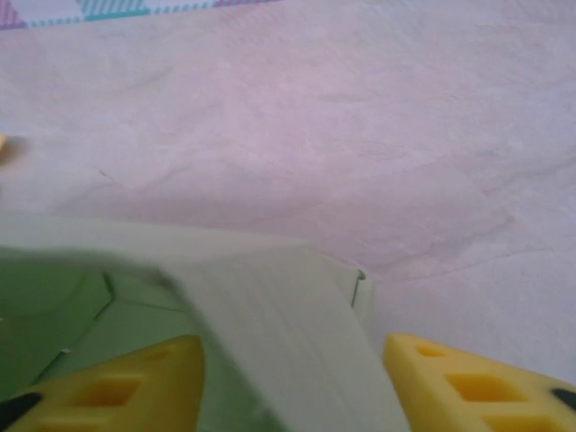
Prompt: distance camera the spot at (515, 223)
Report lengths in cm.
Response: about 21.0 centimetres

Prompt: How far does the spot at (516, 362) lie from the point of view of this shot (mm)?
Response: about 168 millimetres

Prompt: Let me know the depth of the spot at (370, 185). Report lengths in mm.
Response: about 238 millimetres

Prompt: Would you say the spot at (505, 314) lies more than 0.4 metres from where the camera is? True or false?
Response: false

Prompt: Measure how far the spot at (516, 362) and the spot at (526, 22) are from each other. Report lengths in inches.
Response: about 12.1 inches

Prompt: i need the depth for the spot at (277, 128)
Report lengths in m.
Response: about 0.282 metres

